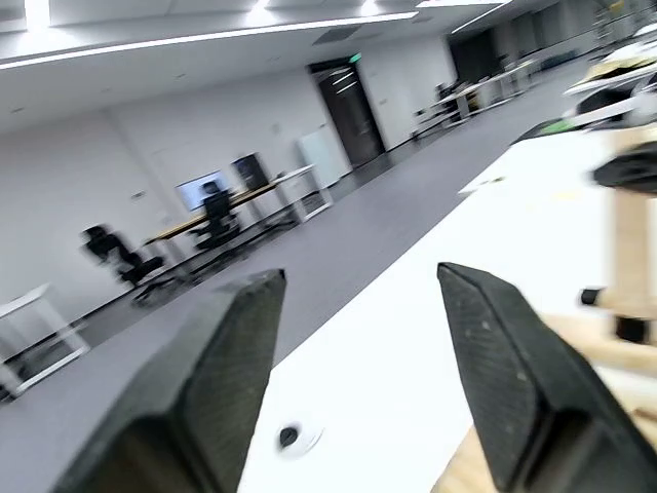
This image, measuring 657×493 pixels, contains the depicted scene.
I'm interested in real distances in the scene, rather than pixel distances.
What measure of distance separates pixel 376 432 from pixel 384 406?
3.1cm

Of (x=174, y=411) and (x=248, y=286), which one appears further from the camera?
(x=248, y=286)

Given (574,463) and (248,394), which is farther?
(248,394)

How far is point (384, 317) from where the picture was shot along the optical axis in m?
0.470

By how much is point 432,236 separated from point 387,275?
15.8cm

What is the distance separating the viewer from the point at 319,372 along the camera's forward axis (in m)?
0.413

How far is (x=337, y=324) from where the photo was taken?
0.499 metres

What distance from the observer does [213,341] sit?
0.062m

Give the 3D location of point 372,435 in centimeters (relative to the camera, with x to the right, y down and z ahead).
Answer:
(3.0, 17.0, 30.5)

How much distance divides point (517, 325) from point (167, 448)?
0.223ft

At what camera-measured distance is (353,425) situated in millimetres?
322

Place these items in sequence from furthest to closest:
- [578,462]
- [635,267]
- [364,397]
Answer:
[364,397], [635,267], [578,462]

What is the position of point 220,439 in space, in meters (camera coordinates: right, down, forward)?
(-0.025, 0.036, 0.063)

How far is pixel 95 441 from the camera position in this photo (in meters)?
0.047

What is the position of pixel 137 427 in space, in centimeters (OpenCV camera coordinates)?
(-3.2, 2.6, 4.9)

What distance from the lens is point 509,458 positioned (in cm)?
6.3

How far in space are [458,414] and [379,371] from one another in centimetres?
10.6

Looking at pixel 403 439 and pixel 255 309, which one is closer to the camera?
pixel 255 309

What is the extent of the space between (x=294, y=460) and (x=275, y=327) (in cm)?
28.2

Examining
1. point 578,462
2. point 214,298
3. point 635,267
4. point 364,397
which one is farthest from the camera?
point 364,397

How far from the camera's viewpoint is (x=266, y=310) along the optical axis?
0.278ft

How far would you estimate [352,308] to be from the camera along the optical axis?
523 mm

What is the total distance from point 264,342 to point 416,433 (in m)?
0.267
